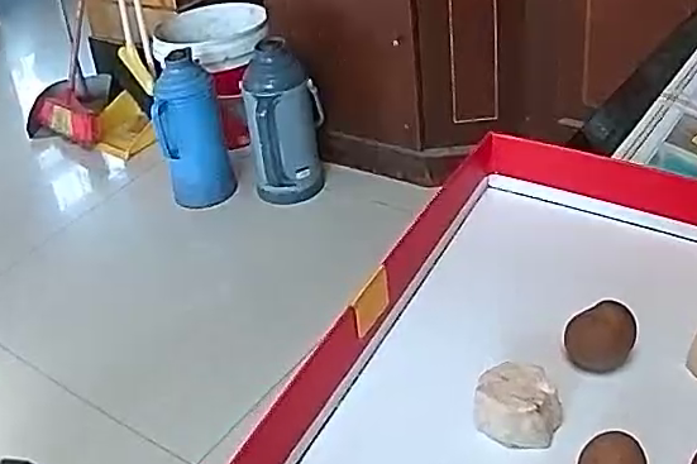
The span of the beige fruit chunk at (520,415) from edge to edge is 3 cm.
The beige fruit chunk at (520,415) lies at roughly 24 cm from the camera.
